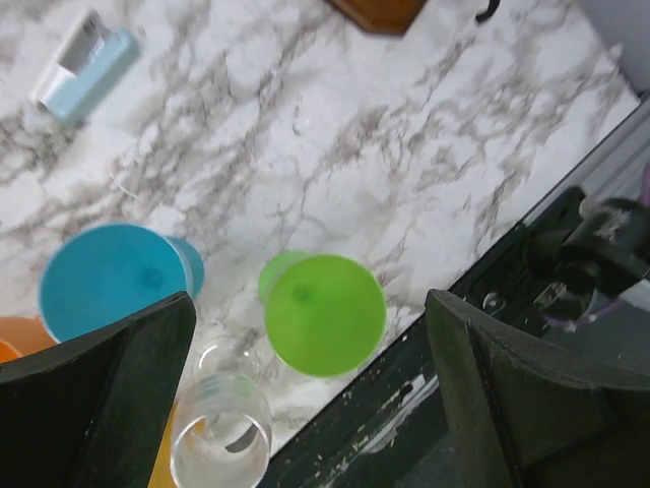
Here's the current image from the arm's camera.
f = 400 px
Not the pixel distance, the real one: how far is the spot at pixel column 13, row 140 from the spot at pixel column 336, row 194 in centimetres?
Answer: They're about 31.1 cm apart.
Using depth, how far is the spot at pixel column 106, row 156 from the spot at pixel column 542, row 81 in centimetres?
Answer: Estimated: 50.9 cm.
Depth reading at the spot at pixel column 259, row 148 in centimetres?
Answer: Roughly 41.5 cm.
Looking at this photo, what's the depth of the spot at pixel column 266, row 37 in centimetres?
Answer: Looks like 41.5 cm.
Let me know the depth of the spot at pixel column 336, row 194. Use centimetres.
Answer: 43.4 cm.
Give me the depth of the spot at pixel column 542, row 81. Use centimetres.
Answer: 49.2 cm from the camera.
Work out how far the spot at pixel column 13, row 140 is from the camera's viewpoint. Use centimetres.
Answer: 36.4 cm from the camera.
